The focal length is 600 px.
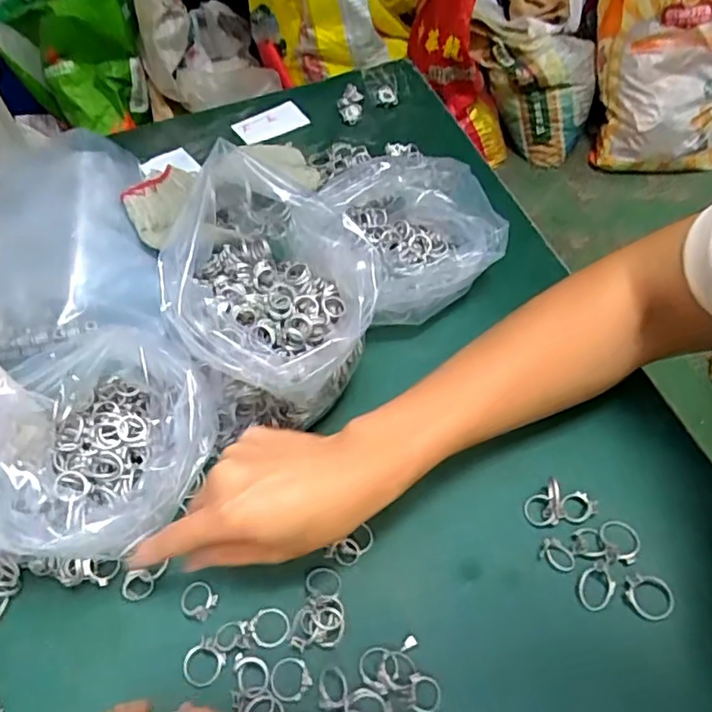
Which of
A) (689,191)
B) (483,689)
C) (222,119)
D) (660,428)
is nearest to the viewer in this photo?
(483,689)

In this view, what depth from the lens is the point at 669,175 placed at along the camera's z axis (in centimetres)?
167.0

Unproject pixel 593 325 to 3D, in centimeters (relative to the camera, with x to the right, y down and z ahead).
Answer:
(14.0, -1.8, 35.4)

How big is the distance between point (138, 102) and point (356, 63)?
1.781ft

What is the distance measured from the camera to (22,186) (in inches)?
21.38

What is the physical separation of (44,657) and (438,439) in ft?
0.865

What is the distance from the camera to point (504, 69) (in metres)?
1.628

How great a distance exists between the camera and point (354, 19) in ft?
4.623

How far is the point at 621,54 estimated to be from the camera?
157.8 cm

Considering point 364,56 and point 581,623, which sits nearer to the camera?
point 581,623

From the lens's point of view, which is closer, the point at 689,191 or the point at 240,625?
the point at 240,625

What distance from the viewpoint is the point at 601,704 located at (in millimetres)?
324

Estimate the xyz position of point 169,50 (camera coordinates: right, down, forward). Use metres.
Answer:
(-0.436, -0.715, 1.397)

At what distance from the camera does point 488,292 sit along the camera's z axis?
485 millimetres

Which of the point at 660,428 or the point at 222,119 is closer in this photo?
the point at 660,428

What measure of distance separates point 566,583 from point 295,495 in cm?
16.9

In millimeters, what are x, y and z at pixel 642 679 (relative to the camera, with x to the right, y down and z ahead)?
(158, 179, 331)

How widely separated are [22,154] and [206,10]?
4.190ft

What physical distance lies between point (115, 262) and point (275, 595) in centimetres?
32.3

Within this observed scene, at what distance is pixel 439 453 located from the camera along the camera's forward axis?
0.335 meters

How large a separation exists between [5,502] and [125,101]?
1.361 meters

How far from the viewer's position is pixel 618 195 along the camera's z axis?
66.62 inches

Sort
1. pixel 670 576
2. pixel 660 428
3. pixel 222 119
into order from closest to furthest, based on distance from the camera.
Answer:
1. pixel 670 576
2. pixel 660 428
3. pixel 222 119
